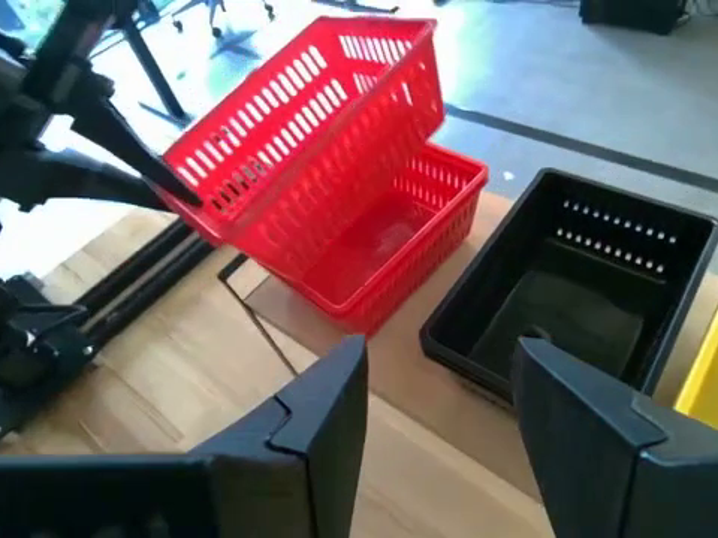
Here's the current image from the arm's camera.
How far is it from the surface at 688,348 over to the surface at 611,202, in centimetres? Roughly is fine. 10 cm
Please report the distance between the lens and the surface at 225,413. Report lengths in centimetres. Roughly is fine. 50 cm
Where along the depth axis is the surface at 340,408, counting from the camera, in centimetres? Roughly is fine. 7 cm
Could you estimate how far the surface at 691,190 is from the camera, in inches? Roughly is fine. 62 in
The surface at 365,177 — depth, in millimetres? 334 mm
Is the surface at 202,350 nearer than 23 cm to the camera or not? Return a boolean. false
